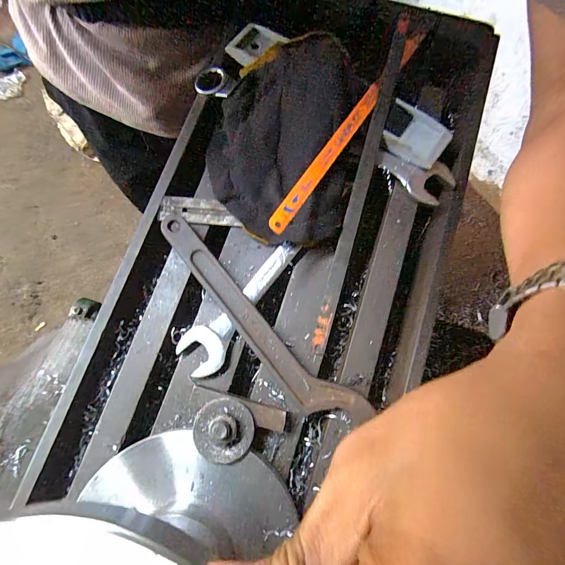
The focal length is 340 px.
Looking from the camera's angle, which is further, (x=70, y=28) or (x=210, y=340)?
(x=70, y=28)

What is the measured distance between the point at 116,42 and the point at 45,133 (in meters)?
1.326

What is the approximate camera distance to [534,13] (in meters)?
0.225

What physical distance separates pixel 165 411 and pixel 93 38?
41.5cm

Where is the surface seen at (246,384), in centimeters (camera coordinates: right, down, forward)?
(-3.1, 8.8, 29.5)

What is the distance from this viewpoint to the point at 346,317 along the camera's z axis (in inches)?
11.84

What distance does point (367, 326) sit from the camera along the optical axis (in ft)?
0.918

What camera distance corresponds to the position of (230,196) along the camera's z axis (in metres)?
0.302

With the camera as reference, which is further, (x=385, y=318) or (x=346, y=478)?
(x=385, y=318)

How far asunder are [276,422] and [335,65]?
12.10 inches

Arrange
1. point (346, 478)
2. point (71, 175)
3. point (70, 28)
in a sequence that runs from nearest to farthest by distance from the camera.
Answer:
point (346, 478) < point (70, 28) < point (71, 175)

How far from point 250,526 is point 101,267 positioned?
1381 millimetres

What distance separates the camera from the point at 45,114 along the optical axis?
141.3cm

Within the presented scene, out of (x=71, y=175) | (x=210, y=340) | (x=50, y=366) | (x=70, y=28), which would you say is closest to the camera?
(x=210, y=340)

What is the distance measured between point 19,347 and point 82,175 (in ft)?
2.339

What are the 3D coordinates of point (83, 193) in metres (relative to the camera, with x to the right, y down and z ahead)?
(-0.814, -0.365, 1.419)

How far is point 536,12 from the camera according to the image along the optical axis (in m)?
0.223

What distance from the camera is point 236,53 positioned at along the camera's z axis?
0.341m

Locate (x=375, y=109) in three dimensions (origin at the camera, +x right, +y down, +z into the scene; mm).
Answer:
(81, -150, 299)

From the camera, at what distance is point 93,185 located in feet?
4.717

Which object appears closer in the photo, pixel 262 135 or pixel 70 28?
pixel 262 135

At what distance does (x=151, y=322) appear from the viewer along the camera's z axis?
0.284m

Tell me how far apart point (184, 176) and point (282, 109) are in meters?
0.105
